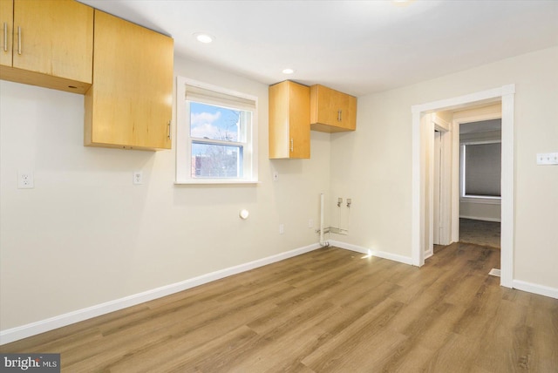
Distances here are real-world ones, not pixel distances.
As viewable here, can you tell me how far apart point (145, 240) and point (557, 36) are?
4186mm

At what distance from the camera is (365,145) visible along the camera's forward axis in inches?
161

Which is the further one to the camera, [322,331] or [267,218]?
[267,218]

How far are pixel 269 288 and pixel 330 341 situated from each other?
3.35ft

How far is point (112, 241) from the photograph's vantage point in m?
2.34

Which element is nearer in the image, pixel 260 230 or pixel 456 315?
pixel 456 315

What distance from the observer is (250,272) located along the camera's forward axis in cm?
330

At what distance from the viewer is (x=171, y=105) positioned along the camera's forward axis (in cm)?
238

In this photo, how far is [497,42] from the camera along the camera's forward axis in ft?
8.01

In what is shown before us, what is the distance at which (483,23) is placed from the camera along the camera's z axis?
6.98 ft

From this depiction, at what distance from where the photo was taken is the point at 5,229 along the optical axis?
188 centimetres

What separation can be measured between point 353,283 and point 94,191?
2.72m

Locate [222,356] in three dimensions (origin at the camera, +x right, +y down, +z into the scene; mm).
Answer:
(-375, 1137, 1765)

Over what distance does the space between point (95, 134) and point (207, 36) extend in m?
1.25

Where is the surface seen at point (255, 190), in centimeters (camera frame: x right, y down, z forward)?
(-30, 5, 346)

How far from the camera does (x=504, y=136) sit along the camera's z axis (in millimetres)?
2848

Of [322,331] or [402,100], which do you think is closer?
[322,331]

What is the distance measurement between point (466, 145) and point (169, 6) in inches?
339

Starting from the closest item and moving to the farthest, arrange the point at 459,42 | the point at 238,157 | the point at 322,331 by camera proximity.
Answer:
the point at 322,331 < the point at 459,42 < the point at 238,157

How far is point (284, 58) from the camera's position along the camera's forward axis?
2.77 m

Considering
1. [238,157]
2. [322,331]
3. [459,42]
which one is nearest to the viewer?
[322,331]

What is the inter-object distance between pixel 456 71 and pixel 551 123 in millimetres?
1072

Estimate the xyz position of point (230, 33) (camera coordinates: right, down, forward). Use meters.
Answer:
(-0.42, -1.32, 2.29)
